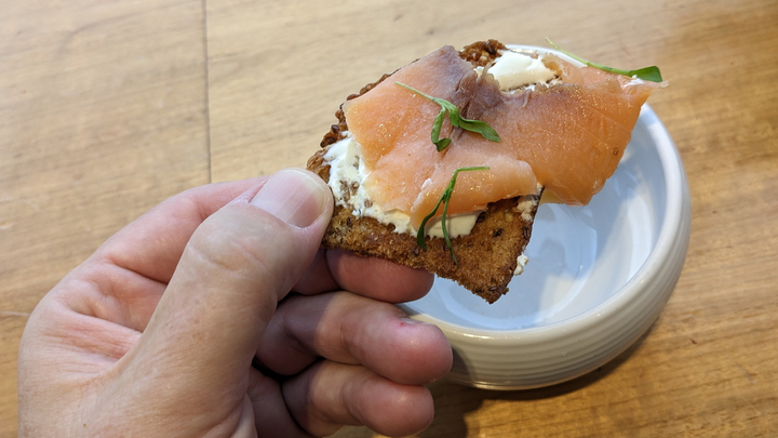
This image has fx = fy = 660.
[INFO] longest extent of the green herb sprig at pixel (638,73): 0.034m
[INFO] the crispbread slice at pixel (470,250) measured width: 0.061m
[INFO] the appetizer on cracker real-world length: 0.092m
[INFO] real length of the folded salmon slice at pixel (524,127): 0.072m
